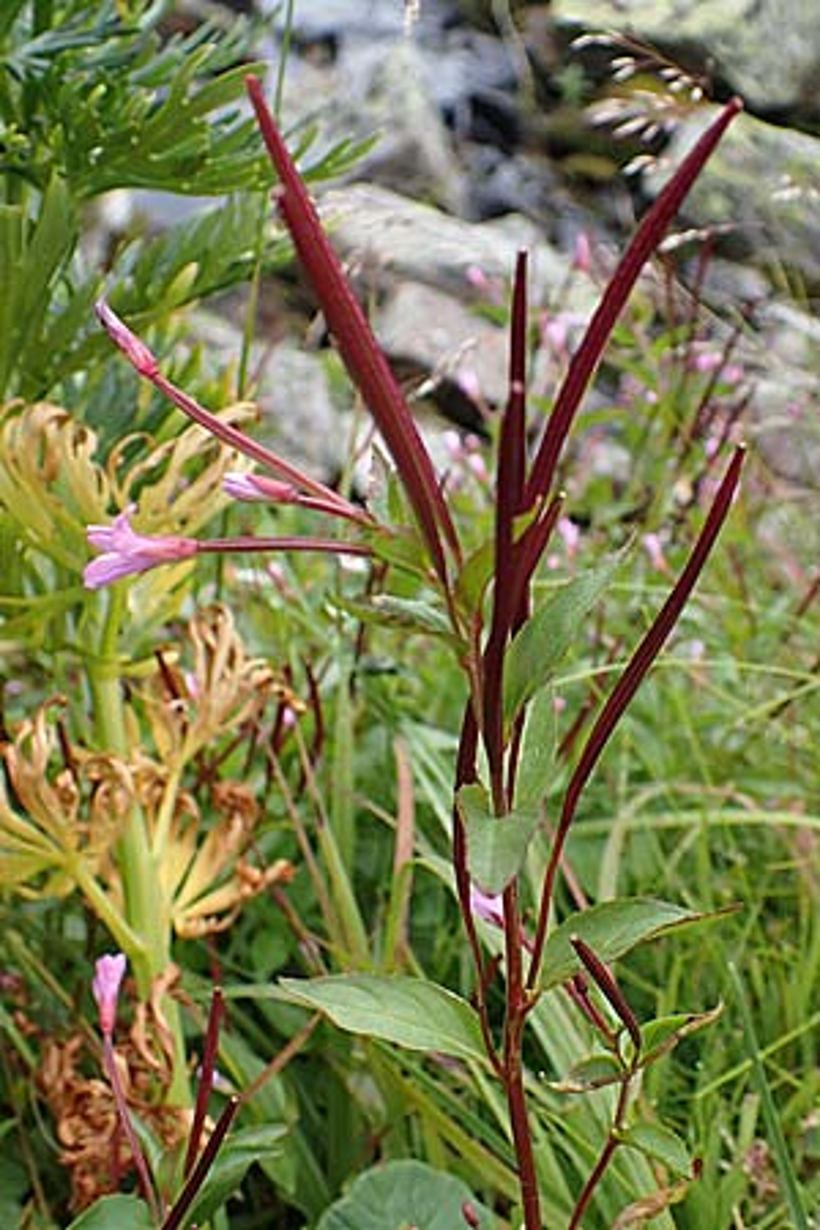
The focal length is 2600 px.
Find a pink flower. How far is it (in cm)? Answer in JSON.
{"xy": [129, 550], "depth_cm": 27.7}
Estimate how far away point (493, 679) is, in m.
0.272
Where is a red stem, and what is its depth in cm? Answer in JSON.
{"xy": [632, 687], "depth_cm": 28.2}
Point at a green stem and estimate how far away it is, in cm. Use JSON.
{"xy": [132, 851], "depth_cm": 42.9}
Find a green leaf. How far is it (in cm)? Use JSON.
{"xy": [394, 1012], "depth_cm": 29.9}
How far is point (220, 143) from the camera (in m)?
0.472
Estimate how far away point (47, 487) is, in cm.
43.3
